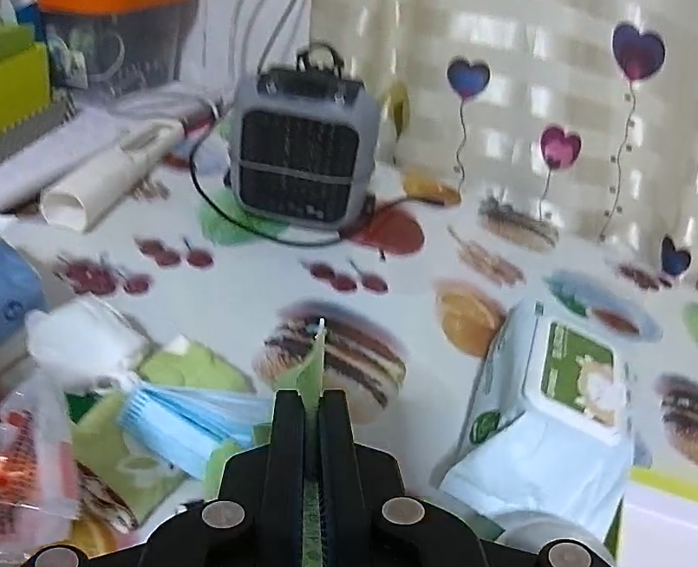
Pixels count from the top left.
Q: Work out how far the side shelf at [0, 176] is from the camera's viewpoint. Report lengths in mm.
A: 464 mm
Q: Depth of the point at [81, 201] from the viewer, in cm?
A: 38.2 cm
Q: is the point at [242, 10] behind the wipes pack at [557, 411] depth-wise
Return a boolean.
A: true
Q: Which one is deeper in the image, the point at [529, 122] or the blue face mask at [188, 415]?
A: the point at [529, 122]
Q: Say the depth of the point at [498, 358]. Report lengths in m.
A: 0.327 m
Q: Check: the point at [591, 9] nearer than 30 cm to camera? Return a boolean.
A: false
